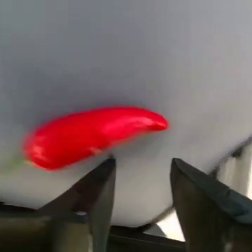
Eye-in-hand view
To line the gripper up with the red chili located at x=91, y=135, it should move 19 mm left and 23 mm up.
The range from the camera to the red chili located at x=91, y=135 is 87 mm.
